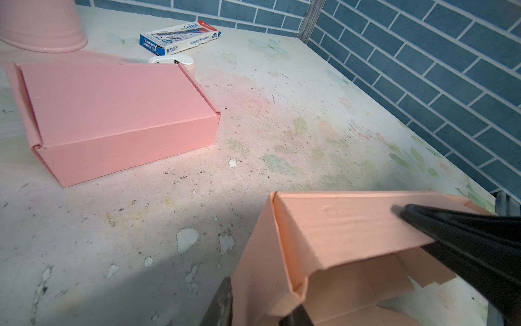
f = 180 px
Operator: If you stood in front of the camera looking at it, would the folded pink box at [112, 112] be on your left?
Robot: no
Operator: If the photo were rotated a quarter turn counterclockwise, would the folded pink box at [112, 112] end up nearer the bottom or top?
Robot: bottom
